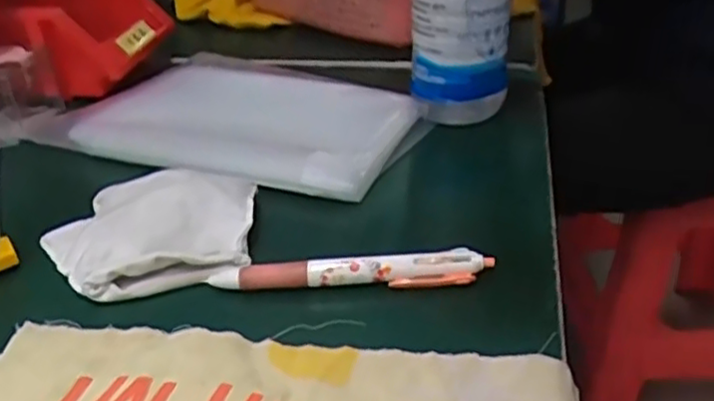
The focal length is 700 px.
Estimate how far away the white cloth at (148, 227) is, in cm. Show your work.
Edges: (40, 245), (252, 224)
Real size ≈ 11.9 cm
Size in the image = √((252 - 40)² + (245 - 224)²) = 213 px
Depth = focal length × real size / size in the image = 700 × 11.9 / 213 = 39.1 cm
